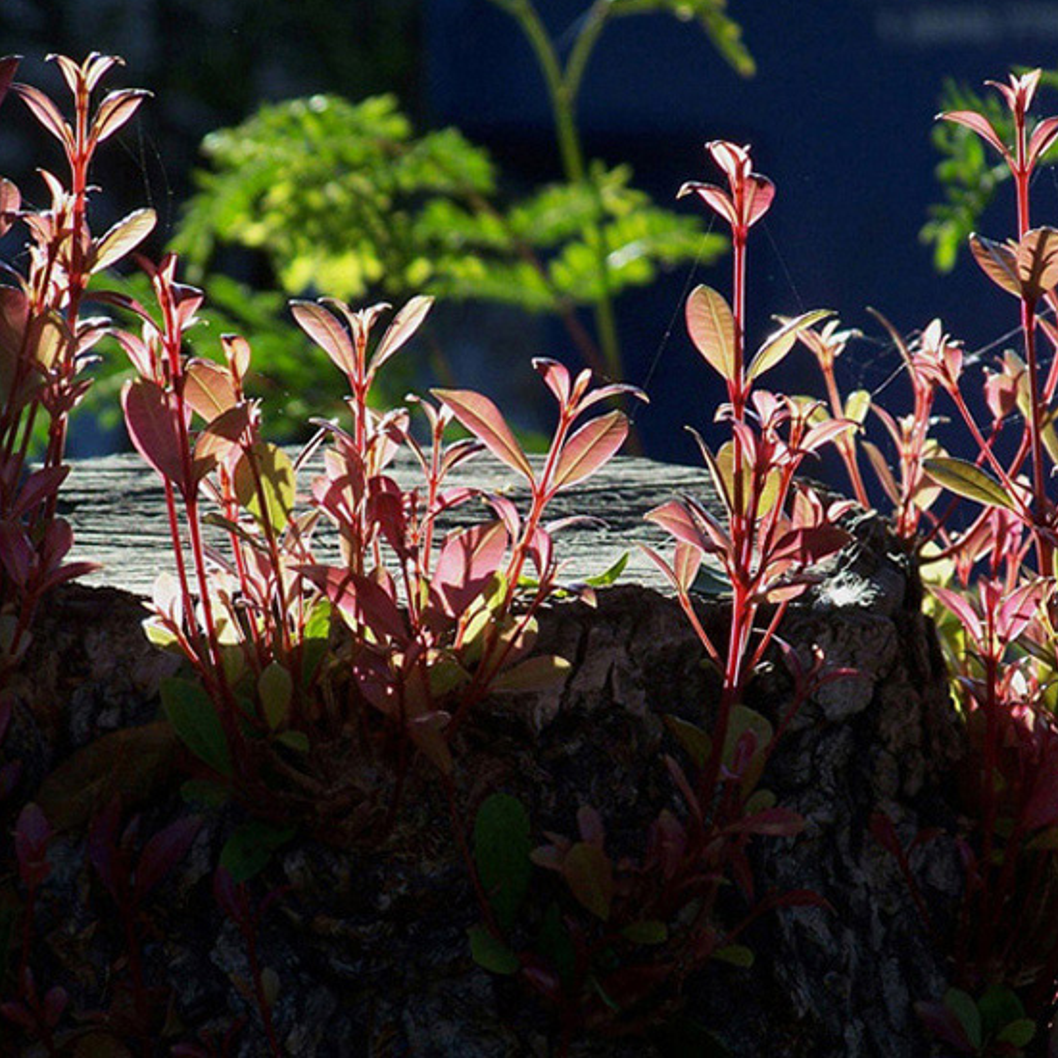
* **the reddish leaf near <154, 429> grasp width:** 0.017 metres
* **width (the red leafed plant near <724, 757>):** 0.104 metres
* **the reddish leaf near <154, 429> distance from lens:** 0.778 metres
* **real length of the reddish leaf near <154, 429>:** 0.041 metres
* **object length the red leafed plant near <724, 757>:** 0.295 metres
